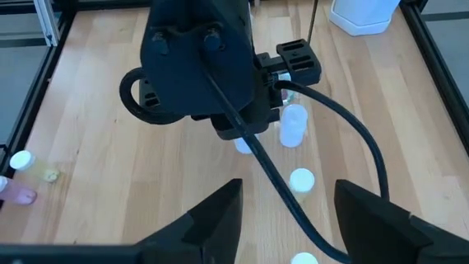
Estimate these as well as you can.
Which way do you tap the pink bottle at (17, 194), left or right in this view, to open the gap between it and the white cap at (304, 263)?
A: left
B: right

A: left

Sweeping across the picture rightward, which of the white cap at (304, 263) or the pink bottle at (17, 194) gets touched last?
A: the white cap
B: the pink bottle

A: the white cap

